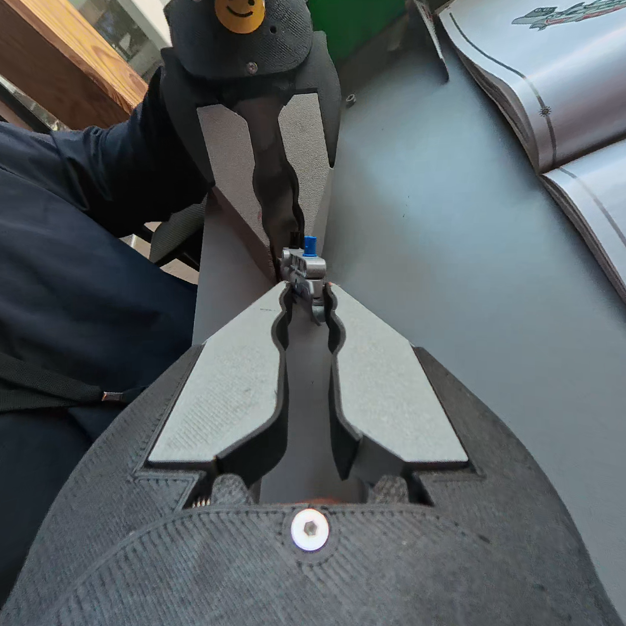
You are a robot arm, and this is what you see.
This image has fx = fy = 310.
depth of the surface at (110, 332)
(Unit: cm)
around 29 cm
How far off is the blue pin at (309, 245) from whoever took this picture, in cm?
around 14 cm
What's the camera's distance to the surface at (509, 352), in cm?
around 13 cm
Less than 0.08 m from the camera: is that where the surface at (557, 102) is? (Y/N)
N
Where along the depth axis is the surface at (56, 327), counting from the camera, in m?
around 0.26 m
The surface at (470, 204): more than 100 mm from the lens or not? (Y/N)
Y
